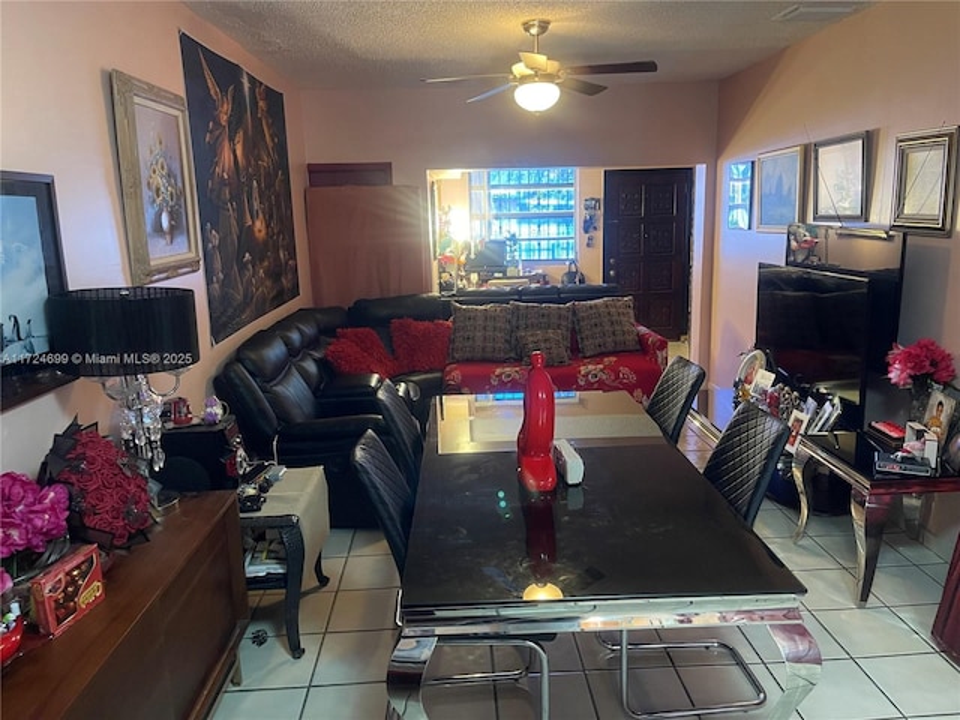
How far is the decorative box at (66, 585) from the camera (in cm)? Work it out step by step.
Edges: (30, 618), (102, 566)
Physical span ≈ 20.5 cm
Span in the image = √((102 - 30)² + (618 - 566)²) = 89 px
Focal length ≈ 700 px
Depth = focal length × physical span / span in the image = 700 × 20.5 / 89 = 161.2 cm
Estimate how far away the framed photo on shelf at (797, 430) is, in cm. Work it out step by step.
Edges: (801, 411), (788, 452)
Physical span ≈ 20.9 cm
Span in the image = √((801 - 788)² + (452 - 411)²) = 43 px
Depth = focal length × physical span / span in the image = 700 × 20.9 / 43 = 340.2 cm
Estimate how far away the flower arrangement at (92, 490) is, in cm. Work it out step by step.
Edges: (56, 434), (145, 538)
Physical span ≈ 36.0 cm
Span in the image = √((145 - 56)² + (538 - 434)²) = 137 px
Depth = focal length × physical span / span in the image = 700 × 36.0 / 137 = 183.9 cm
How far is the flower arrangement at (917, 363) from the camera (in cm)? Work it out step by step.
Edges: (886, 363), (953, 363)
Physical span ≈ 28.3 cm
Span in the image = 953 - 886 = 67 px
Depth = focal length × physical span / span in the image = 700 × 28.3 / 67 = 295.7 cm
